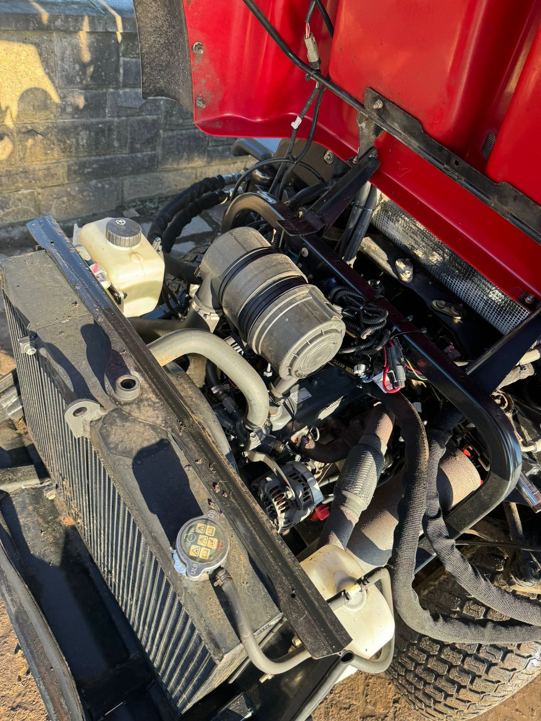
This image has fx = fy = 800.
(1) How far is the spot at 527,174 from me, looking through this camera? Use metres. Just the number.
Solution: 1.031
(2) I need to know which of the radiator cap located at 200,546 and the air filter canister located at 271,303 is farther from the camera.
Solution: air filter canister
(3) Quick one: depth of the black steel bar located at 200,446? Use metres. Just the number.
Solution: 1.053
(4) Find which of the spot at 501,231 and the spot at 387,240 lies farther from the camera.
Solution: spot at 387,240
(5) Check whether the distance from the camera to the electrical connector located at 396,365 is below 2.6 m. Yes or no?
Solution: Yes
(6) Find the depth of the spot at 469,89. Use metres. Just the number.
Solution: 1.065
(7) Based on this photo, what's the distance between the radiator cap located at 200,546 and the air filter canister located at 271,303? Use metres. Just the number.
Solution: 0.383
